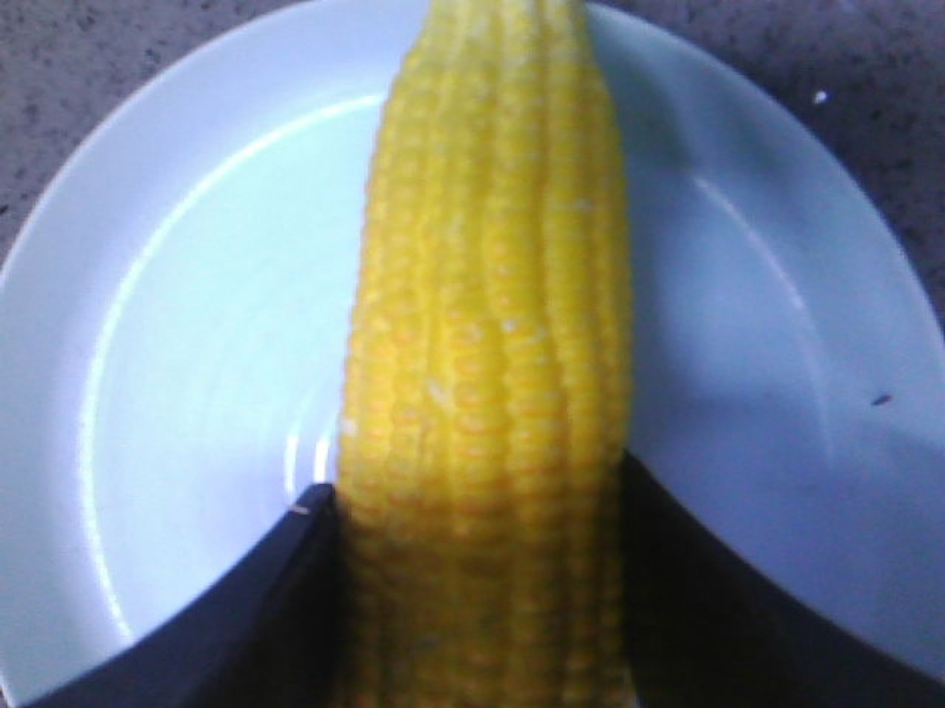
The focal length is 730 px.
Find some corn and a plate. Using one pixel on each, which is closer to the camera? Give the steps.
Corn: at (488, 379), depth ≈ 9.7 cm
Plate: at (179, 283), depth ≈ 15.6 cm
Comparison: 9.7 < 15.6
Answer: corn
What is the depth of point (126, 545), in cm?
15.8
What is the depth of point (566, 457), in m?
0.099
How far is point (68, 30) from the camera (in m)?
0.167
